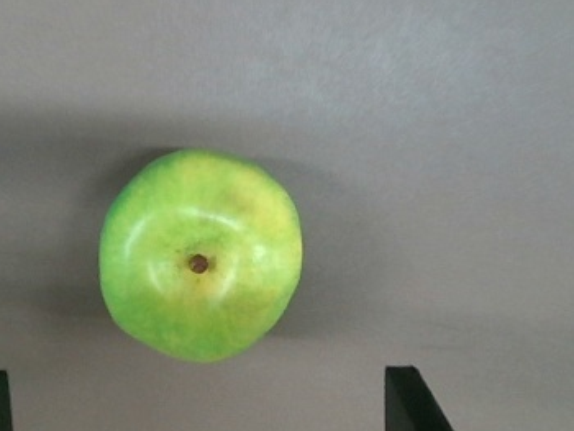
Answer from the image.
> How far in front of the end effector tip, along its axis, is the apple at pixel 199,254? Round it.
6 cm.
